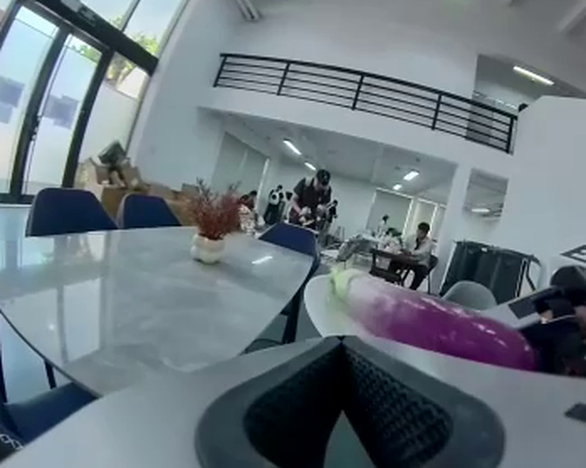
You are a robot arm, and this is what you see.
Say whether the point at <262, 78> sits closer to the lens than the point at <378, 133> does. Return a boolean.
false
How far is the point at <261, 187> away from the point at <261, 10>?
I'd say 8.61 m.
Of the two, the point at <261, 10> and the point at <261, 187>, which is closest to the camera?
The point at <261, 10> is in front.
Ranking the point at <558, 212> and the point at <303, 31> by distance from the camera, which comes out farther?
I'd go with the point at <303, 31>.
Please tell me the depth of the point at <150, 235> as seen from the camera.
I'd estimate 1.52 m.
